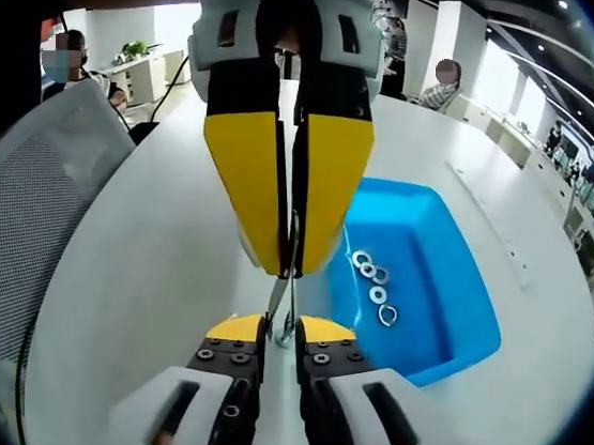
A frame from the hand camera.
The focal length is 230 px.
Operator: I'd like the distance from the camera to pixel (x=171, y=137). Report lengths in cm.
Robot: 31.6 centimeters
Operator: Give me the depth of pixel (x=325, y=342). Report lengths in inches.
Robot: 3.2 inches
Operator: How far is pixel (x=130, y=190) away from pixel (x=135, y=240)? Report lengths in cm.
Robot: 8.6 centimeters
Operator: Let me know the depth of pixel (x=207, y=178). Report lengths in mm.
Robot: 250 millimeters
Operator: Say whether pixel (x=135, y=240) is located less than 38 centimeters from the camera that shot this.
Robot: yep
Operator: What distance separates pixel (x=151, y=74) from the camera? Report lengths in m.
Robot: 2.138 meters
